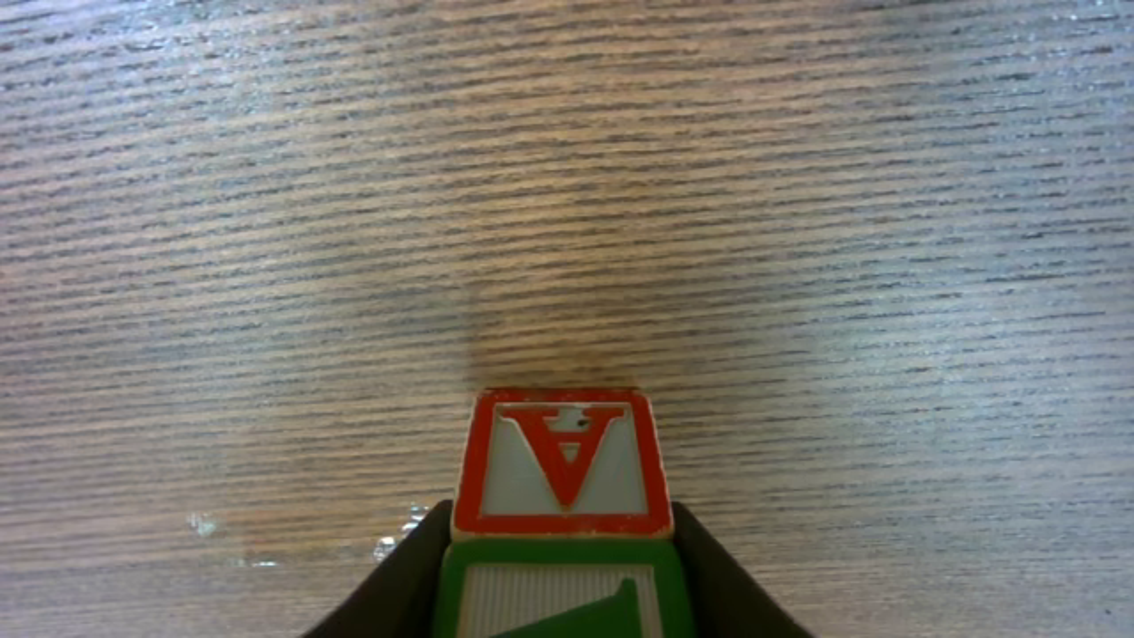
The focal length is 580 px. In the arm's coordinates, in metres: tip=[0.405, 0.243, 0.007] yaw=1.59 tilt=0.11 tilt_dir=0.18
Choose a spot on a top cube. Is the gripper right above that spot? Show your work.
Top cube: at (560, 472)
Spot straight below the gripper: (559, 452)
Offset right in the image ~ 0.000 m
Offset up in the image ~ 0.017 m (as if seen from straight overhead; perspective puts the point's pixel below the landing spot)
Image right, in the arm's axes = (cos(yaw), sin(yaw)) = (cos(1.59), sin(1.59)) = (-0.019, 1.000)
Image up, in the arm's axes = (-sin(yaw), cos(yaw)) = (-1.000, -0.019)
Move = offset right * image right + offset up * image up = 0.000 * (-0.019, 1.000) + 0.017 * (-1.000, -0.019) = (-0.017, 0.000) m
Target = tip + move = (0.405, 0.243) + (-0.017, 0.000) = (0.388, 0.243) m
Length of the move = sqrt((-0.017)**2 + 0.000**2) = 0.017 m
Lined up (within 0.02 m)? 0.017 < 0.02, so yes
